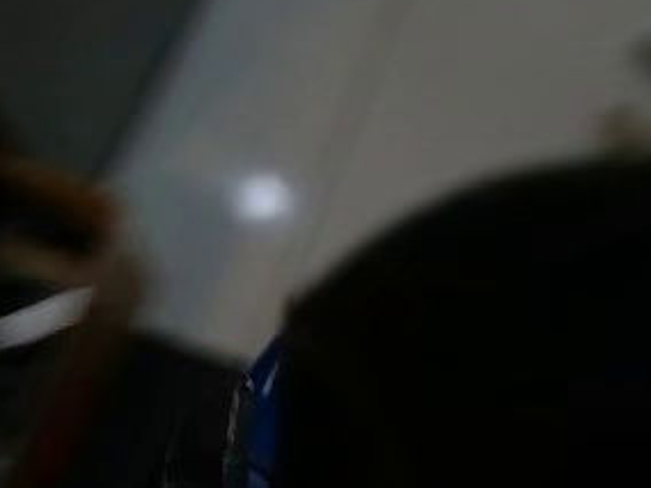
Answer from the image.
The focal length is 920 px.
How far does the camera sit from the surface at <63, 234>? 0.754 m
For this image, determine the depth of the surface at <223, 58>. 0.939 m
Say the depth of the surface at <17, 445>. 0.638 m
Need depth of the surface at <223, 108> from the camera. 0.919 m
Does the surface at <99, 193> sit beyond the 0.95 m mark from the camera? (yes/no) no
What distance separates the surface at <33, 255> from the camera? 0.727 m
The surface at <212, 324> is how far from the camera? 0.840 m
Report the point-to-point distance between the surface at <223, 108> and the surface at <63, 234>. 0.237 m
